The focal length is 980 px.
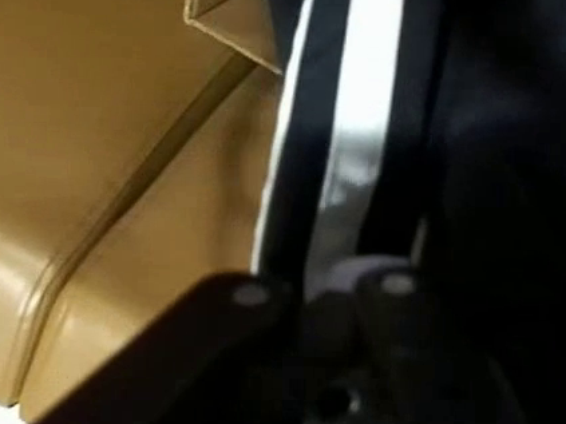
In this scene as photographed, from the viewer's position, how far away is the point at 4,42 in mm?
655

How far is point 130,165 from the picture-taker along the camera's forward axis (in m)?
0.626

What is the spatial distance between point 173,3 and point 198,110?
0.298ft

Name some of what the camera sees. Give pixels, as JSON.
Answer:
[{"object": "cloth", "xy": [557, 32]}]

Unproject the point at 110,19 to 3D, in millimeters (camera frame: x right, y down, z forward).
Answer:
(-120, -135, 682)

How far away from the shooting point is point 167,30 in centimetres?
68.7

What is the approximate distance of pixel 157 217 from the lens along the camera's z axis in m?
0.621

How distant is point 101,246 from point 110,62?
13.7cm

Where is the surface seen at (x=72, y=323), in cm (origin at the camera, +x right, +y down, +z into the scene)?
(-12.4, 6.5, 59.0)

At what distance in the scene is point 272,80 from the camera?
689 millimetres

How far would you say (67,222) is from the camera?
596mm

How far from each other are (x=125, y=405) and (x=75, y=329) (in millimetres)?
501

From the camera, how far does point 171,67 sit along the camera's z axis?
67.0 cm

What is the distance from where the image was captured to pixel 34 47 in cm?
65.7

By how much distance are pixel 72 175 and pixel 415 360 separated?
52.7 centimetres
